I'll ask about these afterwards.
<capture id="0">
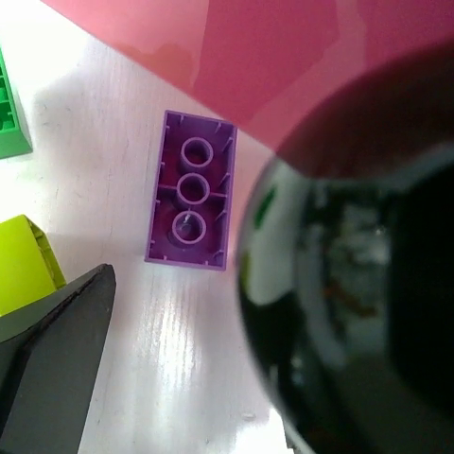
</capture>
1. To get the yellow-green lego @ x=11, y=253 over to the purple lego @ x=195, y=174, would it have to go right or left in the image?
Right.
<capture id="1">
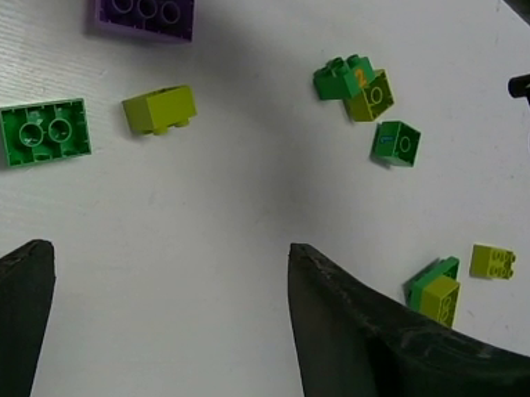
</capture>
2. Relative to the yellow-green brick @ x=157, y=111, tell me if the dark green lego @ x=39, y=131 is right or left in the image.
Left.
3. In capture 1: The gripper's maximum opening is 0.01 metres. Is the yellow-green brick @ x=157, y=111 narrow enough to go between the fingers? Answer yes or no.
No.
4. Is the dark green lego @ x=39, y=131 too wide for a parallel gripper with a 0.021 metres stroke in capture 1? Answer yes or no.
Yes.
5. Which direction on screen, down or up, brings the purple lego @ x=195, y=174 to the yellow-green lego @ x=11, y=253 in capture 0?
Down.
